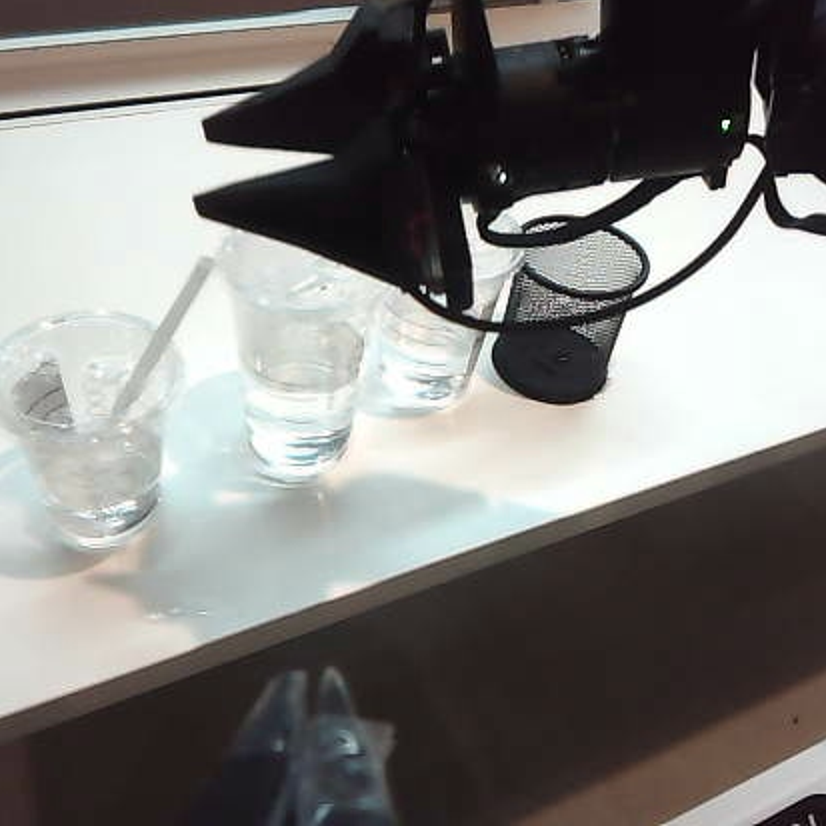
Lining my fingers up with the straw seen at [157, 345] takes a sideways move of 11.5 centimeters left.
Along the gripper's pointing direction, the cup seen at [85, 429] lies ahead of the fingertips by 29.1 centimeters.
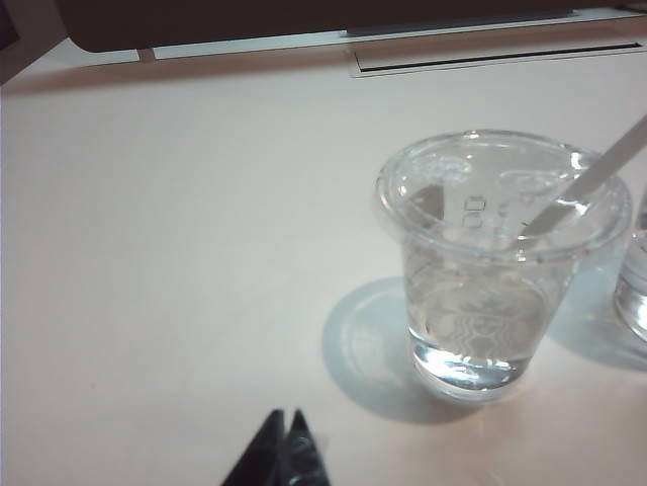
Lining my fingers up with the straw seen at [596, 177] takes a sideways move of 10.3 centimeters right.
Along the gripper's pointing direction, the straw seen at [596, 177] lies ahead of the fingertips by 9.3 centimeters.
